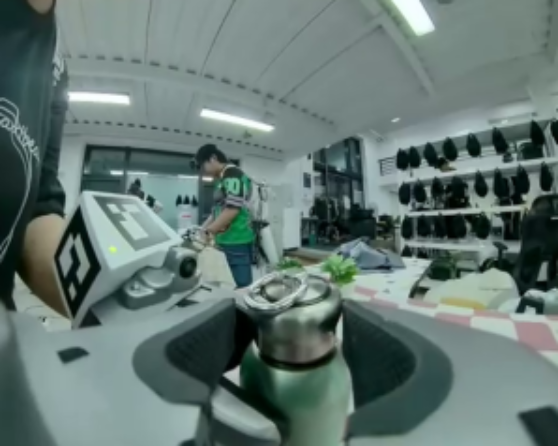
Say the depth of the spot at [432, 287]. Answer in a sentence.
In camera coordinates, the spot at [432, 287] has a depth of 1.64 m.
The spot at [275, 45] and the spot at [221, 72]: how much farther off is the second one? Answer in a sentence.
The difference in camera distance, the spot at [221, 72] minus the spot at [275, 45], is 0.37 m.
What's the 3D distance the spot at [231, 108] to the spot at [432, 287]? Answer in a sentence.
The Euclidean distance from the spot at [231, 108] to the spot at [432, 287] measures 3.82 m.
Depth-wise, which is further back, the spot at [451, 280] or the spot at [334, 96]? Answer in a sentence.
Between the spot at [451, 280] and the spot at [334, 96], the more distant from the lens is the spot at [334, 96].
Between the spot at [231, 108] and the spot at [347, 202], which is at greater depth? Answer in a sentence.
Out of the spot at [231, 108] and the spot at [347, 202], the one further from the camera is the spot at [347, 202].
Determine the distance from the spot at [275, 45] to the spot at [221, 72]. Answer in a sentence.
The actual distance between the spot at [275, 45] and the spot at [221, 72] is close to 0.78 m.
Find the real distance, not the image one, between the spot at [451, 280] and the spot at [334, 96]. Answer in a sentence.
The segment joining the spot at [451, 280] and the spot at [334, 96] has a length of 2.89 m.
